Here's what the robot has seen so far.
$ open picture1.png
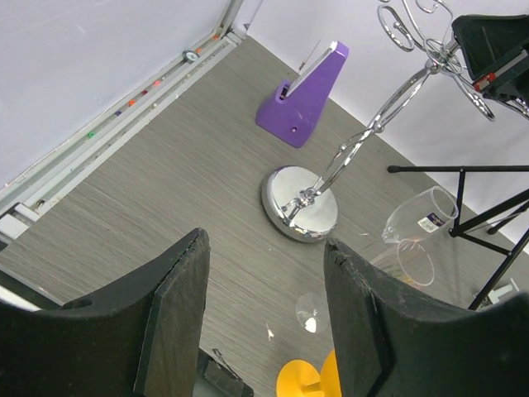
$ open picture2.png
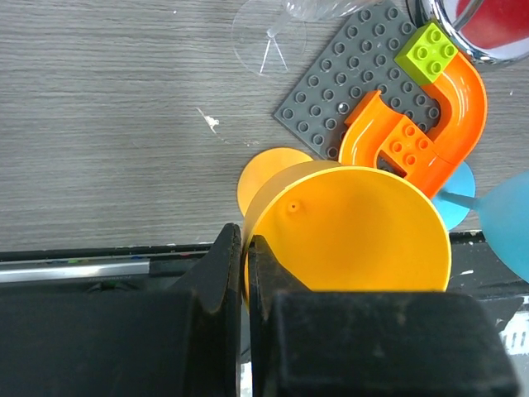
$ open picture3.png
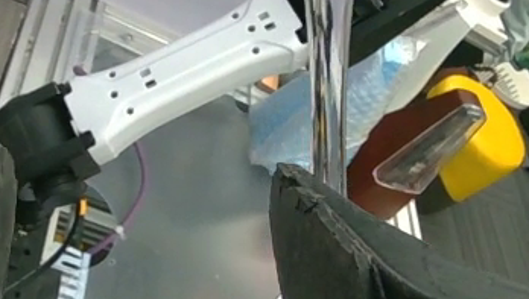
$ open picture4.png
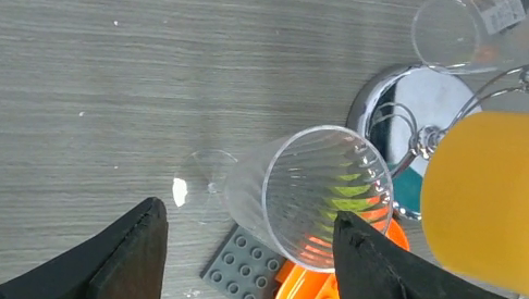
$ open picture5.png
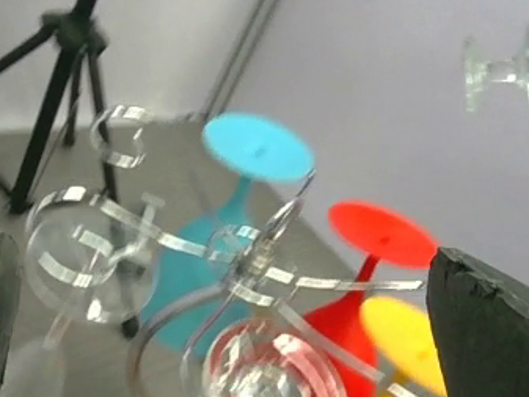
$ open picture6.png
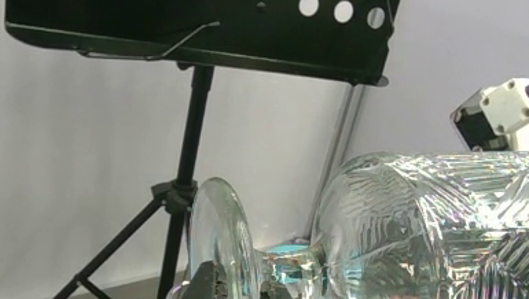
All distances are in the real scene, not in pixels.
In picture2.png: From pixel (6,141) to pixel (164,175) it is twelve centimetres.
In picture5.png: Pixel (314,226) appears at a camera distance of one hundred ten centimetres.
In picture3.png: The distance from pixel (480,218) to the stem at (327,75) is two hundred sixty-one centimetres.
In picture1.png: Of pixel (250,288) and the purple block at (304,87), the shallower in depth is pixel (250,288).
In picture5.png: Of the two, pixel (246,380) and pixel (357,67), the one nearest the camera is pixel (246,380).
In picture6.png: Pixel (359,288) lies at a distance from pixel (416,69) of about ninety-five centimetres.
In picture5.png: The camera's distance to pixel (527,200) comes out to ninety-one centimetres.
